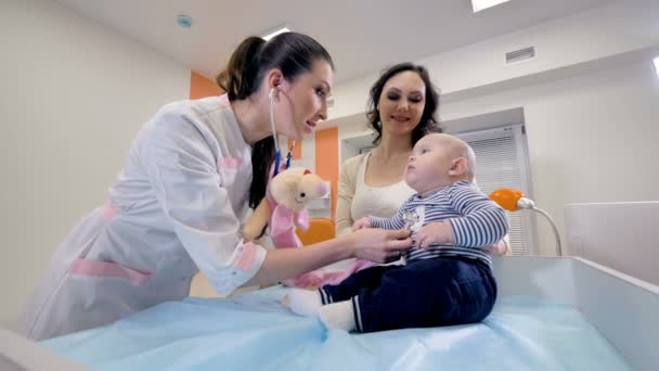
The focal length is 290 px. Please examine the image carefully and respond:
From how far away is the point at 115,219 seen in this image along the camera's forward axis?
0.78 m

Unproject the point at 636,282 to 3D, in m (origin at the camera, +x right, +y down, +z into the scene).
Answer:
(0.53, 0.17, 0.49)

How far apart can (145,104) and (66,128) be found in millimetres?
621

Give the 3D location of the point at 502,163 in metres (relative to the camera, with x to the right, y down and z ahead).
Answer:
(1.66, -0.21, 2.75)

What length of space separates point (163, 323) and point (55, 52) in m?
2.39

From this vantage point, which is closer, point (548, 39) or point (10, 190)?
point (10, 190)

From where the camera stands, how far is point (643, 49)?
189cm

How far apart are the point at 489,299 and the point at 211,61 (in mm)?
2984

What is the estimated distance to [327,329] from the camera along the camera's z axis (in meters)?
0.59

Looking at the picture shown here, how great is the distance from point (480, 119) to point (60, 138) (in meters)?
3.35

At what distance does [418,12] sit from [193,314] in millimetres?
2350

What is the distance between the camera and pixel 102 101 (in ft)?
7.27

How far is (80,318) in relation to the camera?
2.53 feet

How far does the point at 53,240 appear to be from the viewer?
6.34 feet

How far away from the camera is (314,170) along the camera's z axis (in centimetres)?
349

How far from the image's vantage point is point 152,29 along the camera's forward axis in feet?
7.68

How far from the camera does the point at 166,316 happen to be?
0.67 metres

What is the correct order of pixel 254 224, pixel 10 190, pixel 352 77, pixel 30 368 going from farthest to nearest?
pixel 352 77 → pixel 10 190 → pixel 254 224 → pixel 30 368

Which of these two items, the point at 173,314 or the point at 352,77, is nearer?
the point at 173,314

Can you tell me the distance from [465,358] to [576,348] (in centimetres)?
24

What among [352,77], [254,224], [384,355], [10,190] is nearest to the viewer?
[384,355]

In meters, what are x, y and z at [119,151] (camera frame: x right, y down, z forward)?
(-1.69, -0.28, 2.32)
